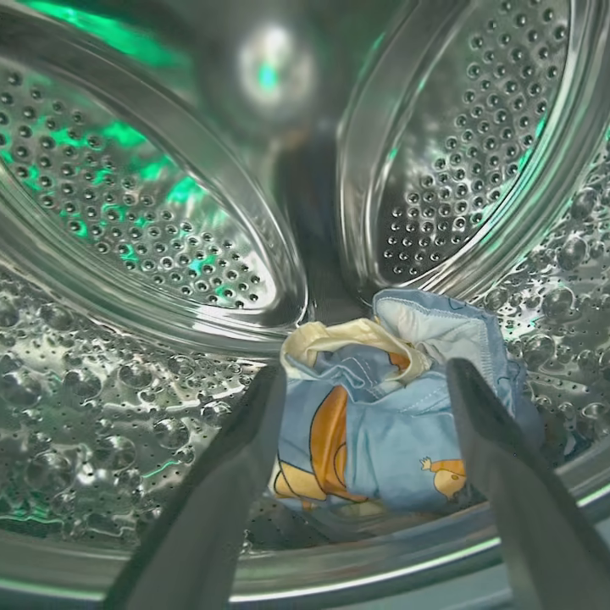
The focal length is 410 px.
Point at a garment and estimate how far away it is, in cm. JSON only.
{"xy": [374, 440], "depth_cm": 21.8}
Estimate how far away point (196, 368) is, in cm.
37.3
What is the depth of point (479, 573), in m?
0.16
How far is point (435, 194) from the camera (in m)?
0.37
